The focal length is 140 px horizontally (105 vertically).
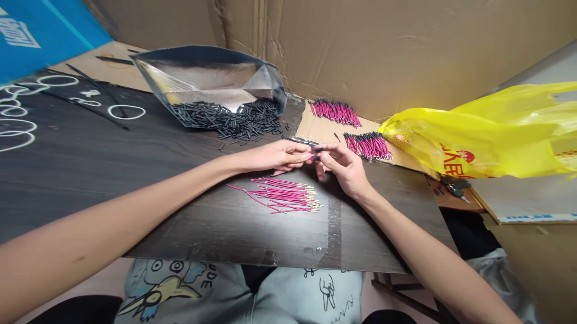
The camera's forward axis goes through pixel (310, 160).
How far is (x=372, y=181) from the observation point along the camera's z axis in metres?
0.331

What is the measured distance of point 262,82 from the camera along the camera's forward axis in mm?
318

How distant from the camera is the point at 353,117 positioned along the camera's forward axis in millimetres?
424

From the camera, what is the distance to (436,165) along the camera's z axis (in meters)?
0.361

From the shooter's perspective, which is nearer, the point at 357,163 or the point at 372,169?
the point at 357,163

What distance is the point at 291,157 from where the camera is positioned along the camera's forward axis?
8.84 inches

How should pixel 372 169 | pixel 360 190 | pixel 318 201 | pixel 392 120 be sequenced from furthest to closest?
pixel 392 120 → pixel 372 169 → pixel 318 201 → pixel 360 190

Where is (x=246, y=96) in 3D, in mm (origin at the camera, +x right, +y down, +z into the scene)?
(-149, -197, 331)

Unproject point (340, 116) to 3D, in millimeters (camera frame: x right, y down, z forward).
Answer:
(85, -169, 408)

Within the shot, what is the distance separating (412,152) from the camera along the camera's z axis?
390 mm

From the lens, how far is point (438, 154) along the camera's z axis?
359 millimetres

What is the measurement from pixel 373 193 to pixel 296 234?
0.147m

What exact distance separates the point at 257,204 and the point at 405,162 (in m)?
0.395

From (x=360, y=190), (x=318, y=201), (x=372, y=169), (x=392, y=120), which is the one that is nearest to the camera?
(x=360, y=190)

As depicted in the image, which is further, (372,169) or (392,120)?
(392,120)

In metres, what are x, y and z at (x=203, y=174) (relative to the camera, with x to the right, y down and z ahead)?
(-0.131, 0.022, 0.175)

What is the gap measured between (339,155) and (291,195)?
0.127 meters

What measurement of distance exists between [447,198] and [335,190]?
342mm

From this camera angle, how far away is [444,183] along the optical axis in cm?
41.9

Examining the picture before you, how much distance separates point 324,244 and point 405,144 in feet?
1.232

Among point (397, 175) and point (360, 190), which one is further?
point (397, 175)

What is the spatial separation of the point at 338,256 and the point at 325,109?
43.4 cm

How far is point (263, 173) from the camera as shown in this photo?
0.845 feet
